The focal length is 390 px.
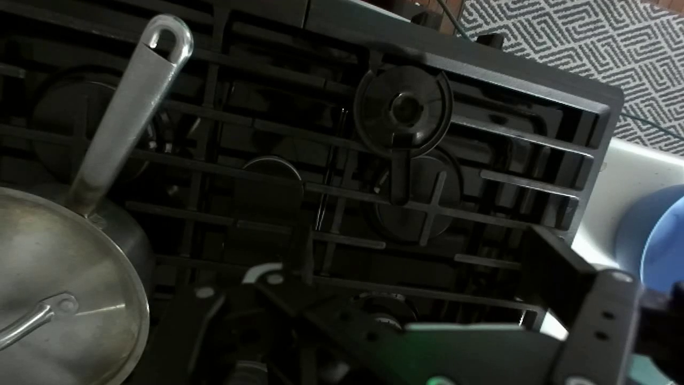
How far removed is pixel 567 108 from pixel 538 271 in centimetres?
40.3

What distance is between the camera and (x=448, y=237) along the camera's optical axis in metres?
0.51

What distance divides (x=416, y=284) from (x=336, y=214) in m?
0.17

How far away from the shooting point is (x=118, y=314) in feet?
0.97

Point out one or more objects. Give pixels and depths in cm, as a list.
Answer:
- dark lid (404,110): 39.0 cm

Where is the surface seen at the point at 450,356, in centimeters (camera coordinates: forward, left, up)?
(8.1, -2.2, -3.4)

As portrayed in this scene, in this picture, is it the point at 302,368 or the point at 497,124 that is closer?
the point at 302,368

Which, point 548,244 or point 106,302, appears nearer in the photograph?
point 548,244

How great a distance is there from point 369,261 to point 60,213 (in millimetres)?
327

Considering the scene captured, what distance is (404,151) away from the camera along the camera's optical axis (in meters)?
0.40

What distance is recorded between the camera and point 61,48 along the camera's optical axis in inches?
14.82

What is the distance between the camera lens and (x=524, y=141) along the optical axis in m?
0.49

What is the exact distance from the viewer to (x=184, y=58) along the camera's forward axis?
0.26m

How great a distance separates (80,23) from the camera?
0.33 m

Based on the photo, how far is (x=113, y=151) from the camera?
27.3 centimetres

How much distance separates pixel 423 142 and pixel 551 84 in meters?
0.16

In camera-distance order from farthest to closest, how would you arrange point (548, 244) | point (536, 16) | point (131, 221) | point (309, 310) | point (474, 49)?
point (536, 16), point (474, 49), point (131, 221), point (548, 244), point (309, 310)

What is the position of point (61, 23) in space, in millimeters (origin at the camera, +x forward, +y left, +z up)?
(332, 239, 144)
